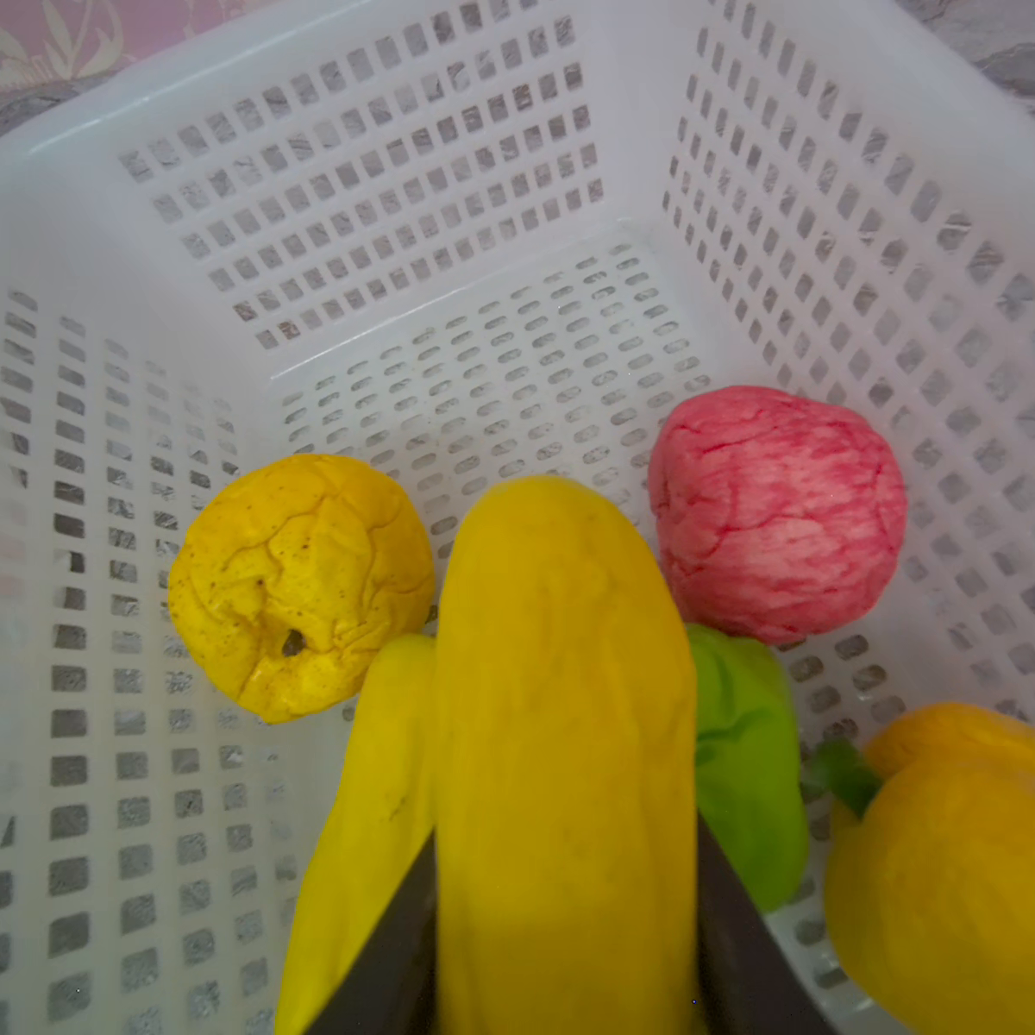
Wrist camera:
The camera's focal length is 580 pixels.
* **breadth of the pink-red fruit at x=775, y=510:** 0.063 m
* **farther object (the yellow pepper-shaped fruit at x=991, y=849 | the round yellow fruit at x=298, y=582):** The round yellow fruit
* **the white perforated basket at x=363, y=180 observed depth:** 0.226 m
